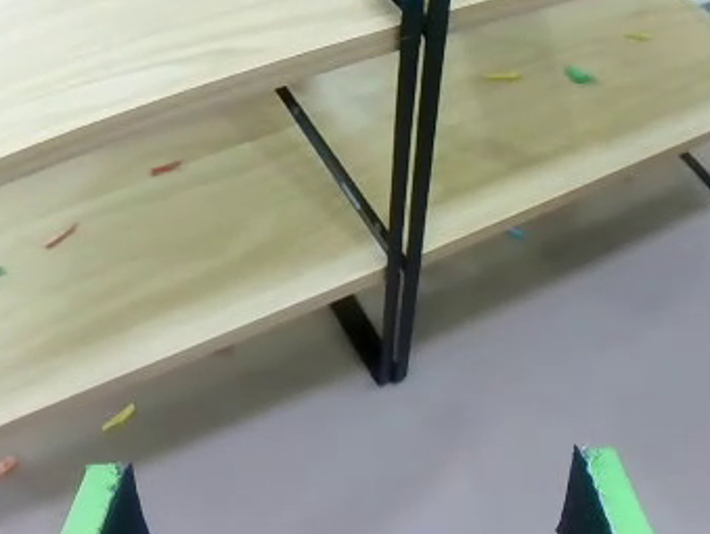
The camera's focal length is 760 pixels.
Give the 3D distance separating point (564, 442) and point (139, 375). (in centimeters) 33.1 cm
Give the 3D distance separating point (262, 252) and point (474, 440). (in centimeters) 22.9 cm
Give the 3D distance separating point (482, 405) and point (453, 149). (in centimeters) 20.3 cm
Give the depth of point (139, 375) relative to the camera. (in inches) 16.8 in
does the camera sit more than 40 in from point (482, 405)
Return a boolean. False
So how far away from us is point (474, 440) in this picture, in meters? 0.570 m
